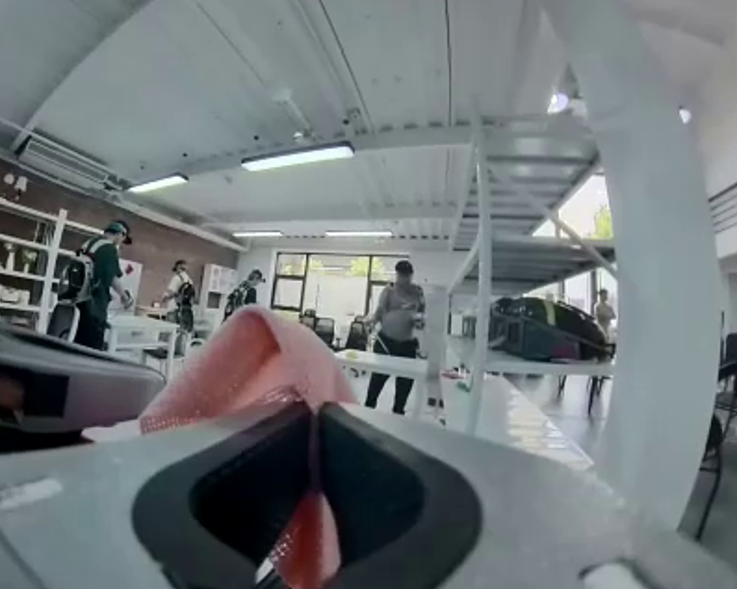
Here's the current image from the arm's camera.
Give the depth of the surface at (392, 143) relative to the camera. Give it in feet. 8.0
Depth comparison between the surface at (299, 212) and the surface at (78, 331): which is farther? surface at (299, 212)
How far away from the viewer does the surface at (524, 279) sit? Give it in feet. 5.5
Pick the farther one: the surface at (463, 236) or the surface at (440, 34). surface at (463, 236)
